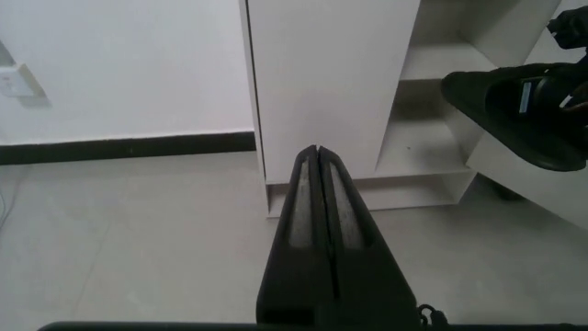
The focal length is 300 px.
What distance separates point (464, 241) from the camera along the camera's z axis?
24.96 inches

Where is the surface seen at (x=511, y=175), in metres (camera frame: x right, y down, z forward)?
(0.401, 0.010, 0.530)

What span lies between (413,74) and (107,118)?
2.177ft

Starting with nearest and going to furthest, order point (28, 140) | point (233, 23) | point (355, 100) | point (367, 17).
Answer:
1. point (367, 17)
2. point (355, 100)
3. point (233, 23)
4. point (28, 140)

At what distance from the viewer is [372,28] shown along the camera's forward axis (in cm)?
37.8

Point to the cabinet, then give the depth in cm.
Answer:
(321, 74), 41.8 cm

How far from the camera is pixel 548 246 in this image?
62.8 cm

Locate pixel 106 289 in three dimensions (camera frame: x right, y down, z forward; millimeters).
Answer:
(-347, 226, 559)

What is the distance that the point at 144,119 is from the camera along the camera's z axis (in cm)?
70.1

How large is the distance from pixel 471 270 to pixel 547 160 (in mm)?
416

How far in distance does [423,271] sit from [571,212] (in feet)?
0.863

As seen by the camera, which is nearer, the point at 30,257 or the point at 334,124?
the point at 334,124

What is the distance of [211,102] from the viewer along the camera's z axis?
0.686m

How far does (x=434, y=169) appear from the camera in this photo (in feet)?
1.956

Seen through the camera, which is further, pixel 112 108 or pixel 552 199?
pixel 112 108

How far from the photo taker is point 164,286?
562mm

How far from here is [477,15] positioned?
54.6cm

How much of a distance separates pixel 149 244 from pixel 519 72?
0.667 meters
